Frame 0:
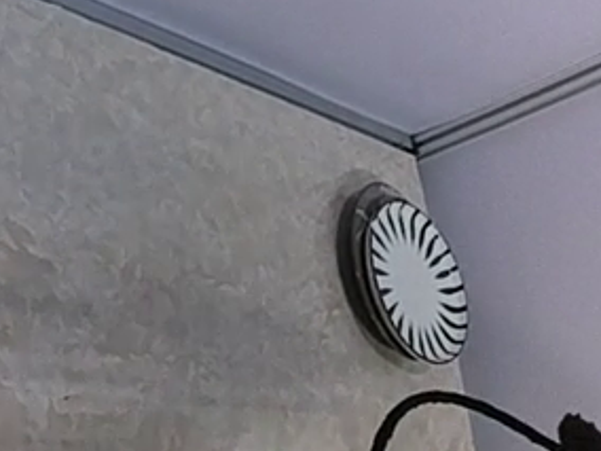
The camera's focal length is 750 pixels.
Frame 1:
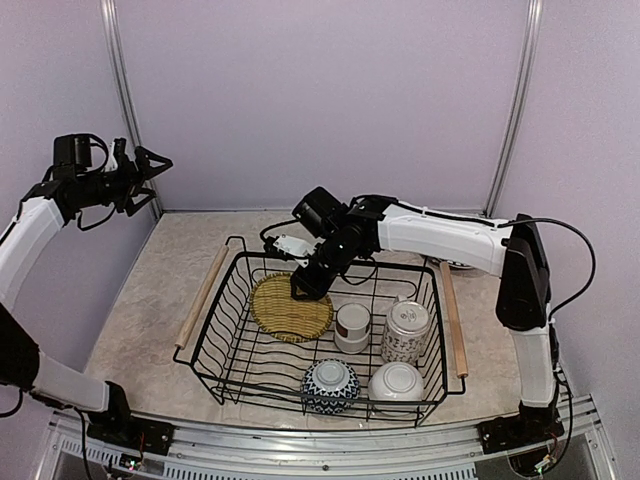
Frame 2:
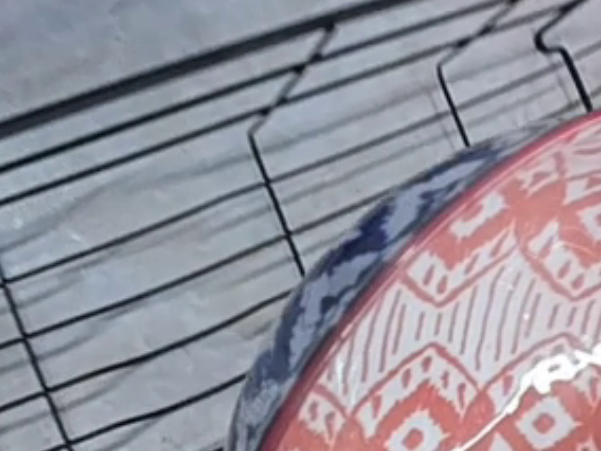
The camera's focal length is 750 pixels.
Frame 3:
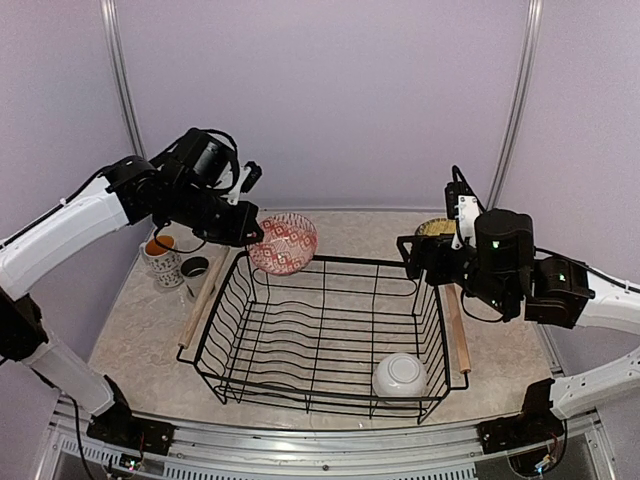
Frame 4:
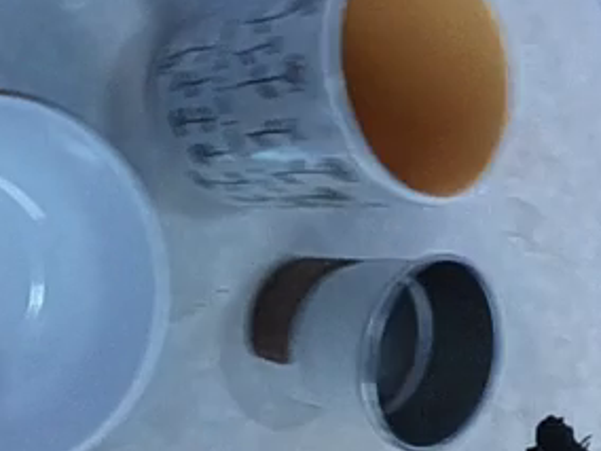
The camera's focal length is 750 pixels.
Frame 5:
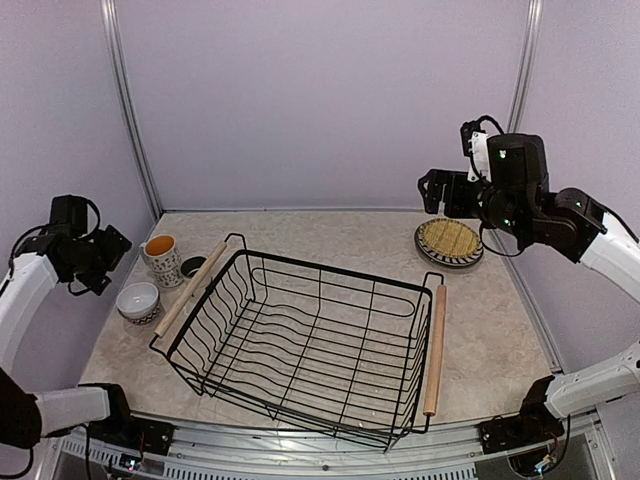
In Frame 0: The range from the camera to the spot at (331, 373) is 0.73 m.
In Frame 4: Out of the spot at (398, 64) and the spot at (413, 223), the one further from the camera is the spot at (413, 223).
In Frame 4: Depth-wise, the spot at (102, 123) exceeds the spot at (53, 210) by 0.04 m.
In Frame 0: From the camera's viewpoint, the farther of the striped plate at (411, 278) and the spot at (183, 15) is the striped plate at (411, 278).
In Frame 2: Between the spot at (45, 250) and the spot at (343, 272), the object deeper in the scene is the spot at (45, 250).
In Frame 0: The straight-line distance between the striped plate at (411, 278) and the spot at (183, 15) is 0.41 m.
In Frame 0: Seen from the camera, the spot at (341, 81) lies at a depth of 0.89 m.
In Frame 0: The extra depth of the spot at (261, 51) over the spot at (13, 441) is 0.35 m.
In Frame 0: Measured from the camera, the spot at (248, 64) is 0.79 m away.
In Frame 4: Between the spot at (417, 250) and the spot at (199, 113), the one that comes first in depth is the spot at (199, 113).
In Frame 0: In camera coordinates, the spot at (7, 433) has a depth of 0.43 m.
